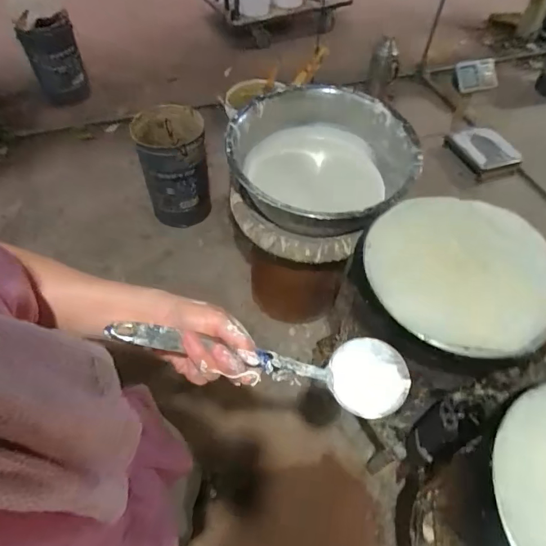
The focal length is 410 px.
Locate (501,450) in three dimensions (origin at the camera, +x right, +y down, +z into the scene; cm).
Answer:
(35.4, 27.5, 63.9)

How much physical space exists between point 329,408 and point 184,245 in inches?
41.88

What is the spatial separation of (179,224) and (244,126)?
709 mm

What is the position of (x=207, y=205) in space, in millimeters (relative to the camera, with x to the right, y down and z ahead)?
(-283, -290, 1782)

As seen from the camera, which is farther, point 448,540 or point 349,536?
point 349,536

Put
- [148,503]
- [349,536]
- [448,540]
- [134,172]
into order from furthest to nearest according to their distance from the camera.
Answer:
[134,172]
[349,536]
[448,540]
[148,503]

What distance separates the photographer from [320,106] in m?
1.342

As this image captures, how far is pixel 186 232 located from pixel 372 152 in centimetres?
103.5

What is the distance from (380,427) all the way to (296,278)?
537 mm

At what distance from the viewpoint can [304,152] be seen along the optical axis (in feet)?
4.518

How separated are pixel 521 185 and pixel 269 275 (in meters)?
1.536

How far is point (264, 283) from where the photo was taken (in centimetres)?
145.9

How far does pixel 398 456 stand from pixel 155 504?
817 millimetres

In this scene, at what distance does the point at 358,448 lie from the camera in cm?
147.6

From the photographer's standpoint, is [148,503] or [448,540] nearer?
[148,503]

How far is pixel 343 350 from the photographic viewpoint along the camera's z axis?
515 mm

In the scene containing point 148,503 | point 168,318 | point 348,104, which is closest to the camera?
point 168,318

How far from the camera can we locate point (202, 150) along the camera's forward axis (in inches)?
63.94

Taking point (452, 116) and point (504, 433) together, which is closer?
point (504, 433)

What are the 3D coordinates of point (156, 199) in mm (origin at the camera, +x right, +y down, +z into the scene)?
(-502, -317, 1784)

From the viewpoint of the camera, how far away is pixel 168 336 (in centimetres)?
37.5

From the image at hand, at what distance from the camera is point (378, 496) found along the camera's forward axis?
1300mm

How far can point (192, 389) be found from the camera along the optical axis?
1.439 m
